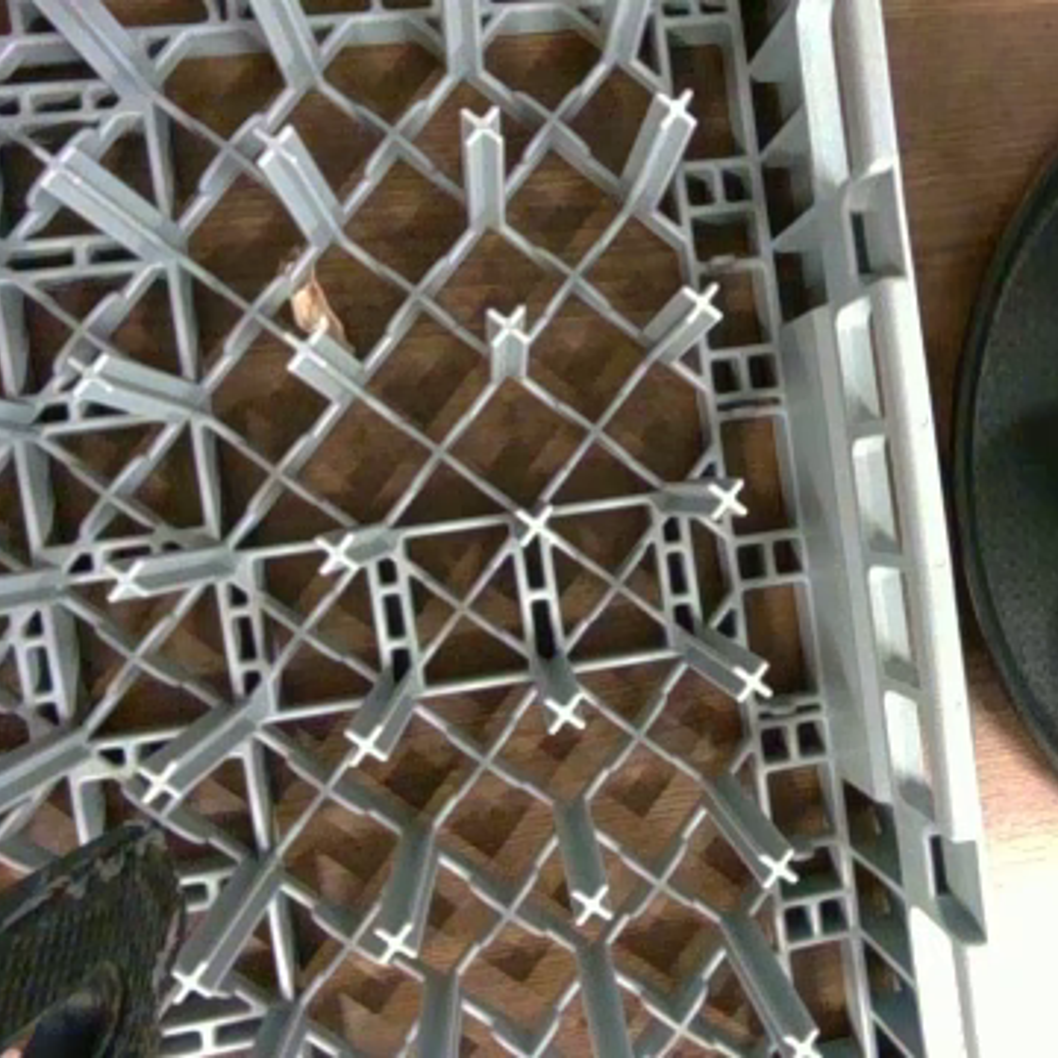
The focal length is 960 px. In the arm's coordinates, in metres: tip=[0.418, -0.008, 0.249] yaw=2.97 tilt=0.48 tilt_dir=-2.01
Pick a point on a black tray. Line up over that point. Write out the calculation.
Black tray: at (1041, 409)
Where the gripper would land: (550, 633)
Offset right in the image ≈ 0.191 m
Offset up in the image ≈ 0.085 m
Image right, in the arm's axes = (cos(yaw), sin(yaw)) = (cos(2.97), sin(2.97)) = (-0.985, 0.171)
Image up, in the arm's axes = (-sin(yaw), cos(yaw)) = (-0.171, -0.985)
Move = offset right × image right + offset up × image up = 0.191 × (-0.985, 0.171) + 0.085 × (-0.171, -0.985) = (-0.203, -0.051) m
New position = tip + move = (0.418, -0.008) + (-0.203, -0.051) = (0.215, -0.059) m
Distance to move = √((-0.203)² + (-0.051)²) = 0.209 m
Already lined up (within 0.02 m)? 0.209 ≥ 0.02, so no
